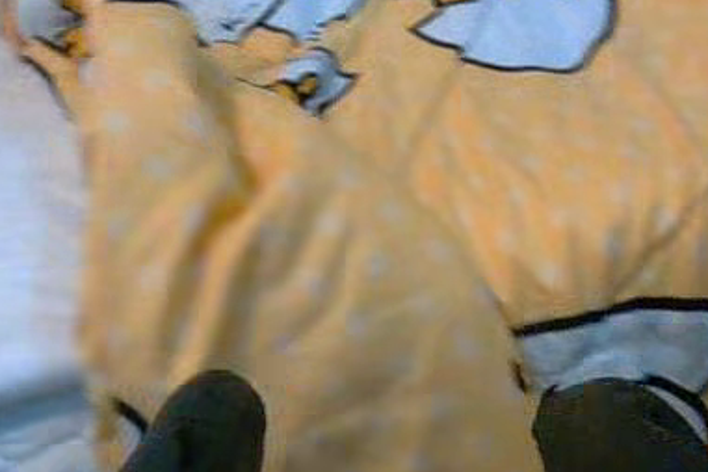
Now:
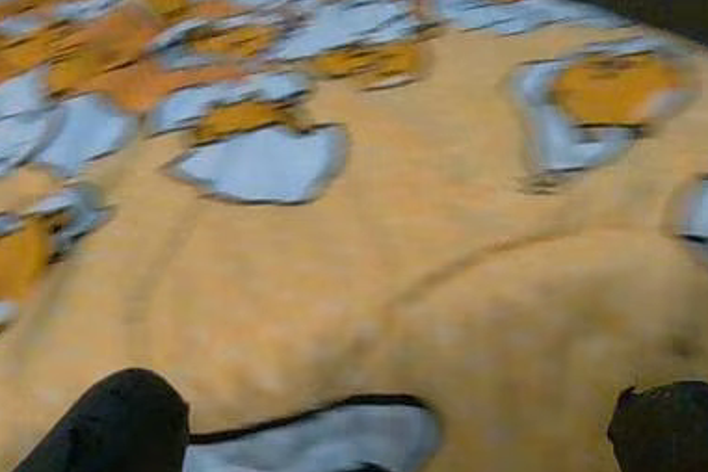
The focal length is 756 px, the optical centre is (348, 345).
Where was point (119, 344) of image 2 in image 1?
[387, 223]
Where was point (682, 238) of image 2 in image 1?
out of view
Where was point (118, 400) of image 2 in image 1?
on the gripper
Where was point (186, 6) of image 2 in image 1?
out of view
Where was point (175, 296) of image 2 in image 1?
[439, 173]
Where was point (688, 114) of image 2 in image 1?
out of view
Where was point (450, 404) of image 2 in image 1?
out of view
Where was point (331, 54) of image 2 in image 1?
out of view
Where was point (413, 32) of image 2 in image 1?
out of view
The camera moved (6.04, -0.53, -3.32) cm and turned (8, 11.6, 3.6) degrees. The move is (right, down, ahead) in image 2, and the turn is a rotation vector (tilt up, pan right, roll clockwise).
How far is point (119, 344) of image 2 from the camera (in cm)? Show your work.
In image 1: (387, 223)
Lens distortion: small
Corrected for the turn = (387, 223) rotated by (-8, -11.6, -3.6) degrees = (229, 332)
Parallax in x = 229 − 119 = 110 px
Pixels from centre = 229 − 348 = -119 px
Depth = (focal length × move right − pixels from centre × move ahead) ÷ parallax = (756 × 6.04 − (-119) × (-3.32)) ÷ 110 = (4566.24 − 395.08) ÷ 110 = 4171.16 ÷ 110 = 37.9 cm
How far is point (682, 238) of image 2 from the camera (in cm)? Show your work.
In image 1: out of view, so can't triangulate
Estimated depth ≈ 44.6 cm
